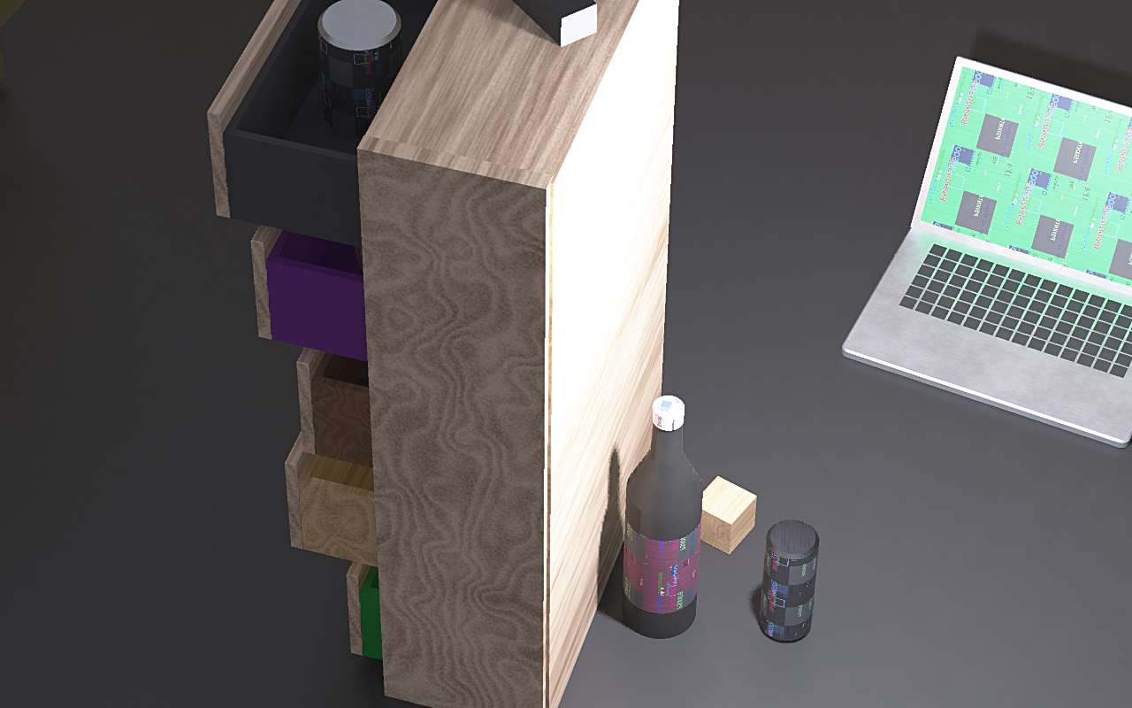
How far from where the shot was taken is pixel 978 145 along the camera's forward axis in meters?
3.558

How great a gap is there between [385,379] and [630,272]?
308 mm

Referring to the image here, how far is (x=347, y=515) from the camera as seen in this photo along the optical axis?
2997 mm

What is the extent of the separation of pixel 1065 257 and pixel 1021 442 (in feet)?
0.897

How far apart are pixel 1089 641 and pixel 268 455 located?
2.914 feet

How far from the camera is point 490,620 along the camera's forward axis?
2995 mm

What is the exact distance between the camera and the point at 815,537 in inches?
122.21

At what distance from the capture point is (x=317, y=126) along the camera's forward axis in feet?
9.331

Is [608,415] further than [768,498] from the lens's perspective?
No

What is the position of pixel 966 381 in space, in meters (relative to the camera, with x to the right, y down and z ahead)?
(0.438, 0.031, 3.429)

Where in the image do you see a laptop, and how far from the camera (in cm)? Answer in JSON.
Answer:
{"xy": [1017, 257], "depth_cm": 356.6}

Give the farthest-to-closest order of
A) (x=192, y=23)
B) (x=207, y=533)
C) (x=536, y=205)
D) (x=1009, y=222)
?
(x=192, y=23)
(x=1009, y=222)
(x=207, y=533)
(x=536, y=205)

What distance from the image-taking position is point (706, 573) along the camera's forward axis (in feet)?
10.649

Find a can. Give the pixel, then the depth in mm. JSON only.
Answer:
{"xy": [789, 580], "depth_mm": 3110}

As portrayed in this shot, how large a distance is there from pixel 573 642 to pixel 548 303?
554 millimetres

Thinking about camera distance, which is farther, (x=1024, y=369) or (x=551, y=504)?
(x=1024, y=369)

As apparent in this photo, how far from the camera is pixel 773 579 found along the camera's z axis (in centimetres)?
312.0

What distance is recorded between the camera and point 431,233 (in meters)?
2.656

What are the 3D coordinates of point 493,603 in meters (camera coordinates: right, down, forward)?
(-0.069, 0.237, 2.975)
